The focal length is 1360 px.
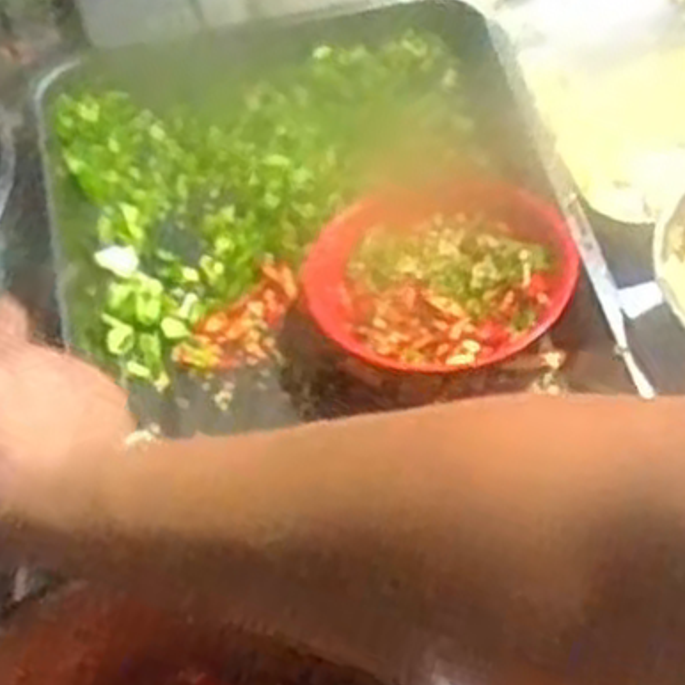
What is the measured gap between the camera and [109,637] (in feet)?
2.112

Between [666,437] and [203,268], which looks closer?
[666,437]

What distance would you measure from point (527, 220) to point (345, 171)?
0.127m

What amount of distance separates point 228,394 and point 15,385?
0.198 meters

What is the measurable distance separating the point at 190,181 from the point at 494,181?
0.185 m

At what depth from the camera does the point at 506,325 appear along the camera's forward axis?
711mm

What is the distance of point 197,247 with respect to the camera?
807 mm

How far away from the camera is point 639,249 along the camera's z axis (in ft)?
2.407

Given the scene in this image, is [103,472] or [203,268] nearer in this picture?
[103,472]

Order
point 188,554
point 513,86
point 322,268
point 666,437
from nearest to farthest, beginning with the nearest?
point 666,437
point 188,554
point 322,268
point 513,86

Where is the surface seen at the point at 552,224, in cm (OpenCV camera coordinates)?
(11.6, -6.5, 74.3)

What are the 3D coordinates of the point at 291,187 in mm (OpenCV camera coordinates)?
(-30, -93, 820)

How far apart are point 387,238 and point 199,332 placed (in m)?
0.117

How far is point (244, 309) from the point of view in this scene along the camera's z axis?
30.42 inches

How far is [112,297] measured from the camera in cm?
78.2

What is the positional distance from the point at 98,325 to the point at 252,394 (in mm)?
97

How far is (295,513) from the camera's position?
43.1 cm

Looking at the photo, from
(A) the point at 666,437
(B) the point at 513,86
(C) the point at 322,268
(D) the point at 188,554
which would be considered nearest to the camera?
(A) the point at 666,437

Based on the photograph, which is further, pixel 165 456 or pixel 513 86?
pixel 513 86

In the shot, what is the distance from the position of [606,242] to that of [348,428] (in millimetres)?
331

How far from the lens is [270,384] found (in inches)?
29.24

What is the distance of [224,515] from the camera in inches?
17.87

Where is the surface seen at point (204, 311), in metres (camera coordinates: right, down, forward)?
(-0.076, -0.018, 0.775)
